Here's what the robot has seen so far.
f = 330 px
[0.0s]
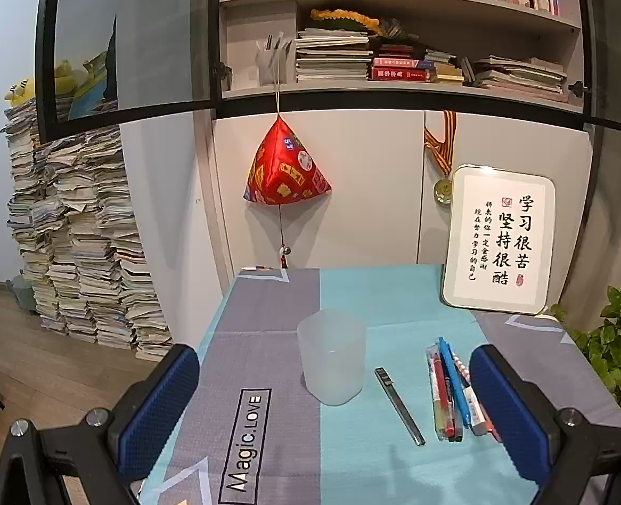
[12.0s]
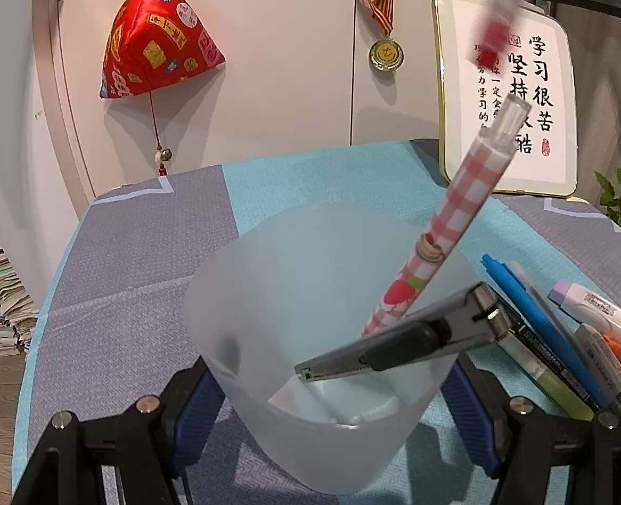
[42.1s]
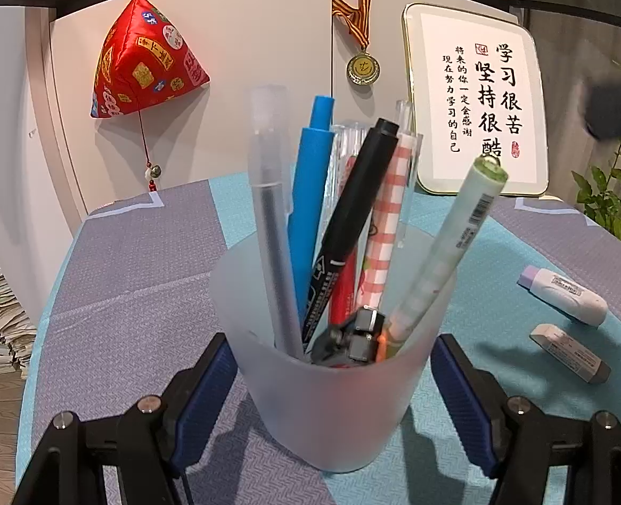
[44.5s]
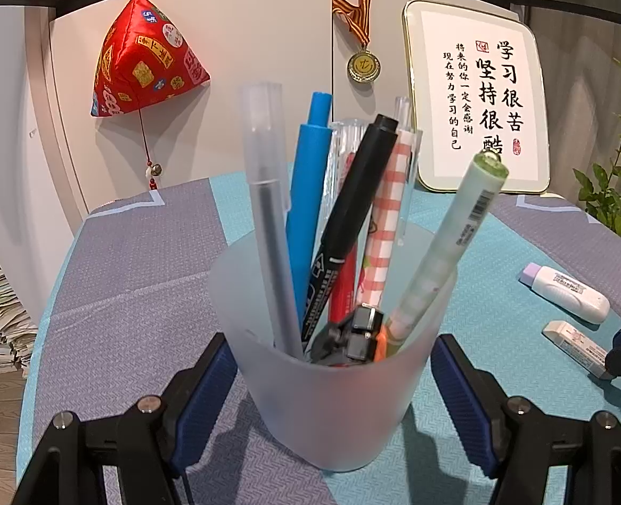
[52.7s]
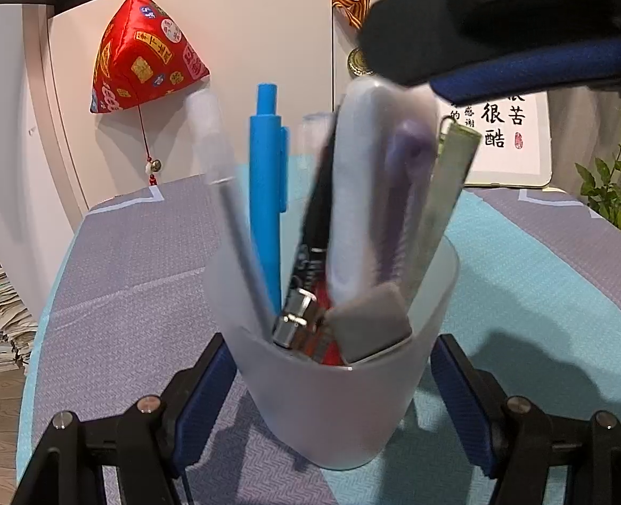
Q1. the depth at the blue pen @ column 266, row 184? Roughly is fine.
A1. Looks like 10 centimetres.

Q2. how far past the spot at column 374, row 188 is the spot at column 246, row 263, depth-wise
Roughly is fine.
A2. It's 3 centimetres farther away.

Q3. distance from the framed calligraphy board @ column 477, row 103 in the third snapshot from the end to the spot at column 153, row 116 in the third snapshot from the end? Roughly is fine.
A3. Straight line: 51 centimetres.

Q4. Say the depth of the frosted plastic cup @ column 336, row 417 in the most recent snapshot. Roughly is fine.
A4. Estimated at 9 centimetres.

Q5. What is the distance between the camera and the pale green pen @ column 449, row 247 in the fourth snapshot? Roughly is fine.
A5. Maybe 8 centimetres.

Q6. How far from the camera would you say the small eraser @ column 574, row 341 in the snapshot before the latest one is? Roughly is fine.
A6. 15 centimetres from the camera.

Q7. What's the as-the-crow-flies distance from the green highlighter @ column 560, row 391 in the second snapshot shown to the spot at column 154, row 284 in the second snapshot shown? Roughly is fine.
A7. That's roughly 27 centimetres.

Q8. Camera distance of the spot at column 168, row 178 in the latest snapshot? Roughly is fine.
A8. I'd say 57 centimetres.

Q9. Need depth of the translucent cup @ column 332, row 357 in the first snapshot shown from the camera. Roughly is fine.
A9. Its depth is about 32 centimetres.

